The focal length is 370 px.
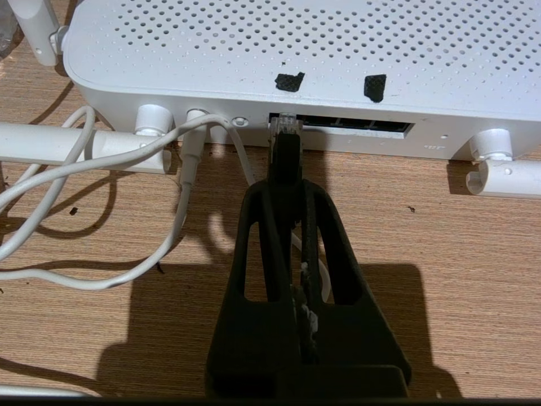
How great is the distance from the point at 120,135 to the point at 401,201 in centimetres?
12.2

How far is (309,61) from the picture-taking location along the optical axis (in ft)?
0.458

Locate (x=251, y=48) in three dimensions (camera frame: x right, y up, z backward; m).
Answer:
(-0.008, 0.060, -0.140)

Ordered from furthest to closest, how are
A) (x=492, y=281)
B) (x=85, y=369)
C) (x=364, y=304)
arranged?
(x=492, y=281), (x=85, y=369), (x=364, y=304)

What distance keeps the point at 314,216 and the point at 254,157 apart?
6.6 centimetres

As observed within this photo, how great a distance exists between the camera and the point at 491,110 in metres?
0.136

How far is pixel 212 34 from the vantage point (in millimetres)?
142

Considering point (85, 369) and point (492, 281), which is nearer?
point (85, 369)

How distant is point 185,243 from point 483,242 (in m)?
0.128

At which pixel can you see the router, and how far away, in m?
[320, 56], 0.141 m

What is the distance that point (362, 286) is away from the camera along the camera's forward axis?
8.9 centimetres

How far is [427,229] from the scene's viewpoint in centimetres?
16.2

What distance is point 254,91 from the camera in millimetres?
135

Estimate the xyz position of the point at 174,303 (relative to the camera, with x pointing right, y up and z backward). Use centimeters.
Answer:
(-3.8, -3.9, -13.9)

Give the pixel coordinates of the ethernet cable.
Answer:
[285, 155]

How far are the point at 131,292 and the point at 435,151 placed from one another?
0.464ft

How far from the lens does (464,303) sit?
0.494 ft

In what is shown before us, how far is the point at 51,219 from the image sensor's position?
0.490 feet
